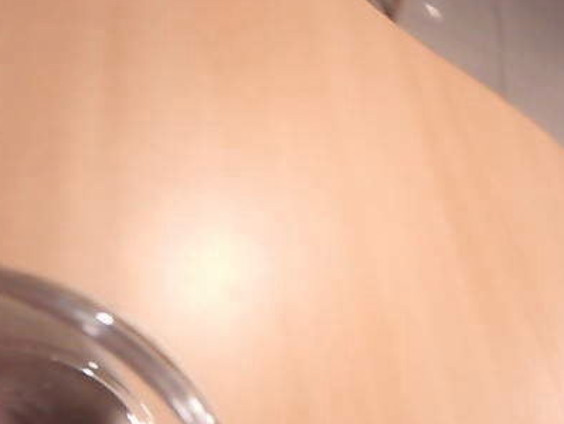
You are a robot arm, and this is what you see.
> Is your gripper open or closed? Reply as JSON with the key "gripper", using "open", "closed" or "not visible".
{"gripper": "not visible"}
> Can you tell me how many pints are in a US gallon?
8 pints
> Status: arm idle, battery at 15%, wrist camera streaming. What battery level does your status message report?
15%
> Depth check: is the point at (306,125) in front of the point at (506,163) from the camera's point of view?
yes
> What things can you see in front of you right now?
I can see a light wooden surface, part of a clear rounded object with something dark inside it, and a bit of grey floor.
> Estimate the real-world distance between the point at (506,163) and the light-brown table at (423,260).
It comes to 16.6 cm.
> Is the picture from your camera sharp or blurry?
It is rather blurry, with a bright patch of glare in it.
